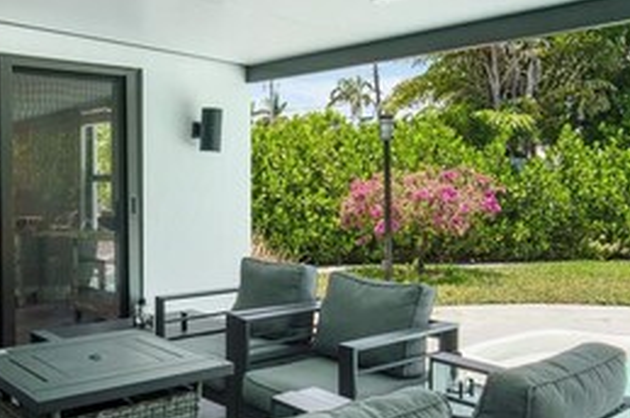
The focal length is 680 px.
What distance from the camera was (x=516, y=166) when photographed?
10767 millimetres

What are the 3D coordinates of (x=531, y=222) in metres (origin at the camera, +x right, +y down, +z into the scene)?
(2.99, 0.17, 10.06)

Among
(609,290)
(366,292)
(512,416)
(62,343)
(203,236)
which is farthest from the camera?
(609,290)

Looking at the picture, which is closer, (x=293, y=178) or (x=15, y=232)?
(x=15, y=232)

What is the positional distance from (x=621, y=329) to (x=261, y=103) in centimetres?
1206

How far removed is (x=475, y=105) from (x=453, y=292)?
19.0 ft

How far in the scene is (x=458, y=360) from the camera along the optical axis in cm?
284

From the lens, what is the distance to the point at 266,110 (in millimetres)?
17076

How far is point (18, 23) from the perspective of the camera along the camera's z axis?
165 inches

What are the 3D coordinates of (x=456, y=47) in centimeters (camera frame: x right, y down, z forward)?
(94, -111, 475)

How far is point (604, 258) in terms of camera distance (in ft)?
33.8

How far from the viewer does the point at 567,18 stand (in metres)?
4.08

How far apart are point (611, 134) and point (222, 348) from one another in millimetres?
8862

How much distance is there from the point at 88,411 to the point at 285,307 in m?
1.38

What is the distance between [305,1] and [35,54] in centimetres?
191

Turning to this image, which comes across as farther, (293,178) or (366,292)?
(293,178)

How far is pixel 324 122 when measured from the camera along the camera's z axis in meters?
9.36

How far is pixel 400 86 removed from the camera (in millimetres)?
14393

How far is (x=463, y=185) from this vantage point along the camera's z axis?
29.8 feet

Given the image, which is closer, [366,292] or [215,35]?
[366,292]

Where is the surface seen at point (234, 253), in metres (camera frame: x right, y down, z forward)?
(-0.72, 0.38, 5.87)

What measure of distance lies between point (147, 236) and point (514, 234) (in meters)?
6.34

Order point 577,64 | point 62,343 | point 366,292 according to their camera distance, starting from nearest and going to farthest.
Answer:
point 62,343 < point 366,292 < point 577,64
